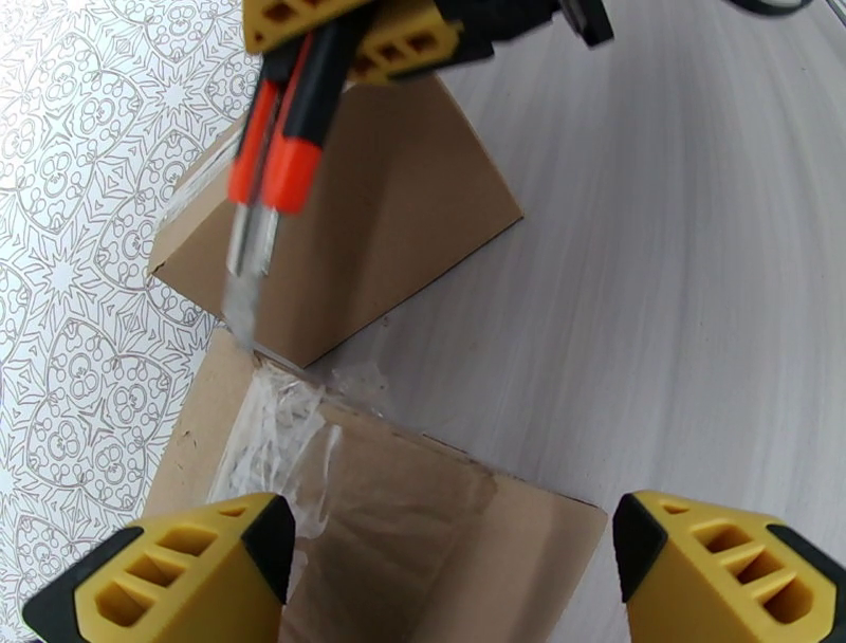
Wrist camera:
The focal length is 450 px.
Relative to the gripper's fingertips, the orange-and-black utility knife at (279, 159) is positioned 4.7 centimetres to the left, 7.0 centimetres up and 5.7 centimetres forward.
